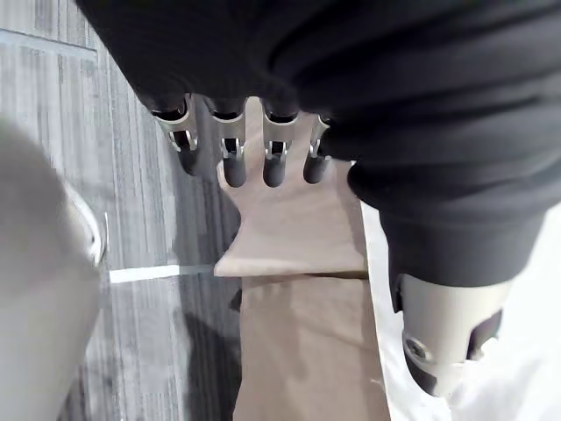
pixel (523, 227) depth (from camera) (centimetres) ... 5.7
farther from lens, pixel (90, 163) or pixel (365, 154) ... pixel (90, 163)
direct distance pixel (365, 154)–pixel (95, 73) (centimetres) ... 78.6
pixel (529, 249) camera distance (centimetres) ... 6.2
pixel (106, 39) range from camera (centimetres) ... 7.4
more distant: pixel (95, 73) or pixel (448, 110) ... pixel (95, 73)
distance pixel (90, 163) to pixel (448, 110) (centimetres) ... 73.3
